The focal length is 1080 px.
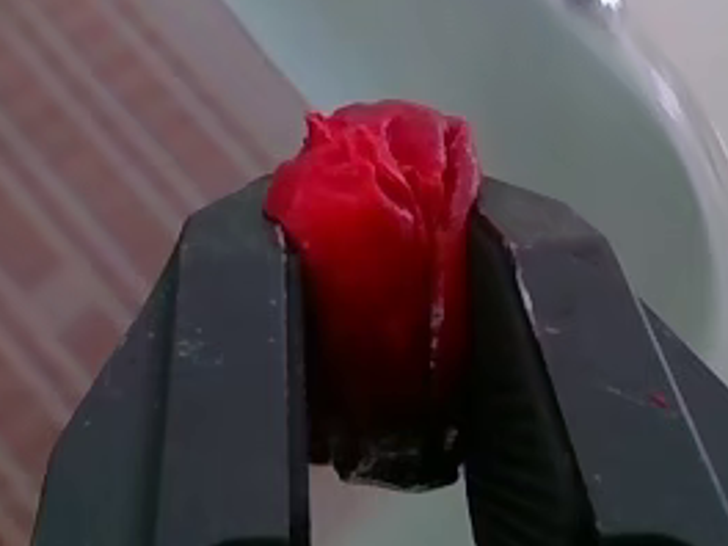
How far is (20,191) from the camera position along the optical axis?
0.190 m

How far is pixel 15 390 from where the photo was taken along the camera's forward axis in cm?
18.3

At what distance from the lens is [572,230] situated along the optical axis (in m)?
0.079

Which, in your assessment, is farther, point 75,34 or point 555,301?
point 75,34

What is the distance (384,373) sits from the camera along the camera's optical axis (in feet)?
0.270

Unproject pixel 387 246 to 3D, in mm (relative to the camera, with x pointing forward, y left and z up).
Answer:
(78, -1, 2)

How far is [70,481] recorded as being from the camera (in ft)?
0.206

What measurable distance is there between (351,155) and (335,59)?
0.453 ft

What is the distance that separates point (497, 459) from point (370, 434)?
1.1 centimetres

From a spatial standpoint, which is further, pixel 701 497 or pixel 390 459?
pixel 390 459

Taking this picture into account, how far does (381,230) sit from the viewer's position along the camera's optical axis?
7.8cm

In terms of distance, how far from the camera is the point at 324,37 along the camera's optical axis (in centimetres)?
21.4

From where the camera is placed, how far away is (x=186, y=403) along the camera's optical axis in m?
0.065

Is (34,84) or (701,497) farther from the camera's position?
(34,84)

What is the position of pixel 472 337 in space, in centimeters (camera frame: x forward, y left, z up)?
(8.2, -0.8, -0.4)

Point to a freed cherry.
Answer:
(373,191)

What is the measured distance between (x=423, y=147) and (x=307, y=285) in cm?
1.3
